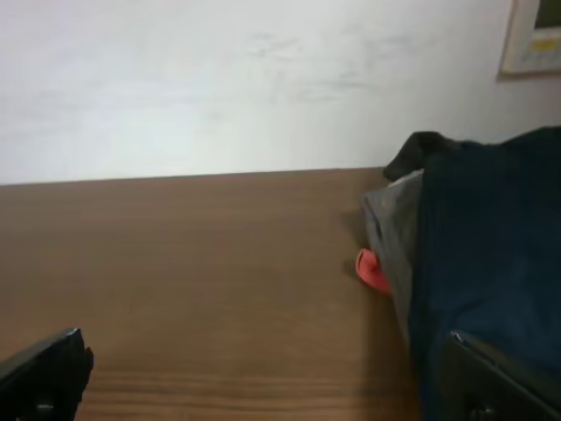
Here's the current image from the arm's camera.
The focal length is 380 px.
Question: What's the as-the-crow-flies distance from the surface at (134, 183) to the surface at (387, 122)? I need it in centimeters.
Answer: Approximately 41.6 cm.

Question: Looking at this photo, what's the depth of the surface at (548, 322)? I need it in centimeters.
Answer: Approximately 25.1 cm.

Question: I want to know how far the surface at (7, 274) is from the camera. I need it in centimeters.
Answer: Approximately 40.8 cm.

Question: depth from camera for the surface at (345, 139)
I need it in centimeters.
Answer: Approximately 61.1 cm.

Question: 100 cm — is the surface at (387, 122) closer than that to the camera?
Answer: Yes.

